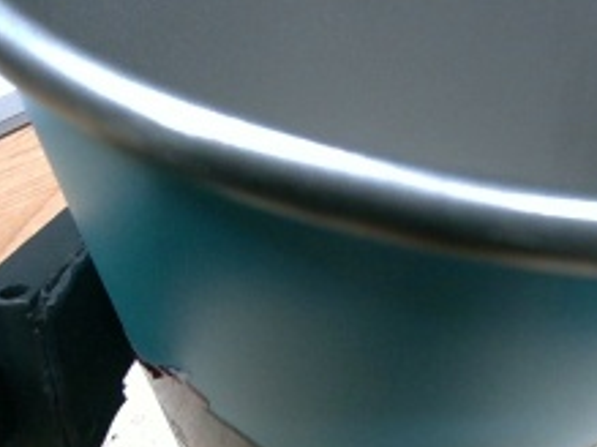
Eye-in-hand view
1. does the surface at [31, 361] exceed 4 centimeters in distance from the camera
Yes.
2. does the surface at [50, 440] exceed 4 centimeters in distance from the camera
Yes.
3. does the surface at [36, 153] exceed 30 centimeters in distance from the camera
No.
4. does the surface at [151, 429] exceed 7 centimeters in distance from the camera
Yes.
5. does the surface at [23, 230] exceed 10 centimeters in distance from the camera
Yes.
